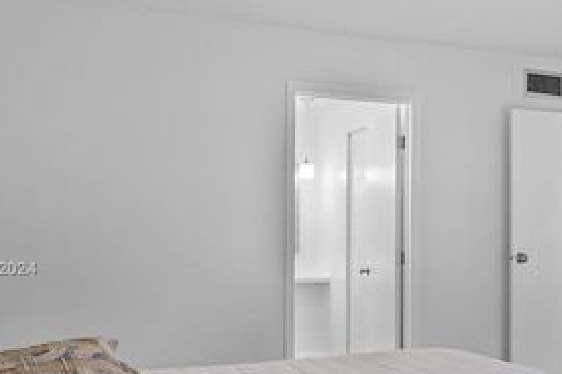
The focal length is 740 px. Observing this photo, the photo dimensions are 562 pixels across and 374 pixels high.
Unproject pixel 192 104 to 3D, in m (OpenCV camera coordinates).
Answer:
(-0.46, -0.44, 4.29)

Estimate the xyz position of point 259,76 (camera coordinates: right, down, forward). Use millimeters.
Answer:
(-101, -623, 4399)

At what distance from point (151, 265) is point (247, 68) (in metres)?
1.23

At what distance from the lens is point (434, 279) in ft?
14.9

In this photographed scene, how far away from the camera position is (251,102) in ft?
14.3

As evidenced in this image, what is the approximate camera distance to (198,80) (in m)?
4.31

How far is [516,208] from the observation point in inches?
181

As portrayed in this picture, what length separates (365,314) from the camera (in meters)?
5.18

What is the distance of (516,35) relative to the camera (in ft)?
14.4

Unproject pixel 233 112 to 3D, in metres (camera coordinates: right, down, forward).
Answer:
(-0.25, -0.41, 4.34)

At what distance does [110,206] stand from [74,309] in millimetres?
573

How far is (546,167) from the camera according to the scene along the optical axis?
466cm

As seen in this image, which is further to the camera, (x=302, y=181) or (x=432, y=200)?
(x=302, y=181)

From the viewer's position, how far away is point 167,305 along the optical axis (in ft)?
13.6

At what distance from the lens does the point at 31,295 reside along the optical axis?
159 inches

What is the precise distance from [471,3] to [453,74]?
90cm

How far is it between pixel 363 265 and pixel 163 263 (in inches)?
64.7

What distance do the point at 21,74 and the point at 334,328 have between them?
10.5 feet

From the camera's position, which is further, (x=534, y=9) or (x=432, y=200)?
(x=432, y=200)

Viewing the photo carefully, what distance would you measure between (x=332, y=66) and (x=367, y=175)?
41.3 inches

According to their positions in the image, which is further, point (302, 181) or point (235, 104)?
point (302, 181)

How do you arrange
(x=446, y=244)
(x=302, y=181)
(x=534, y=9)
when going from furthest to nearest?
1. (x=302, y=181)
2. (x=446, y=244)
3. (x=534, y=9)

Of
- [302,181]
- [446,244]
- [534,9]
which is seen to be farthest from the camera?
[302,181]
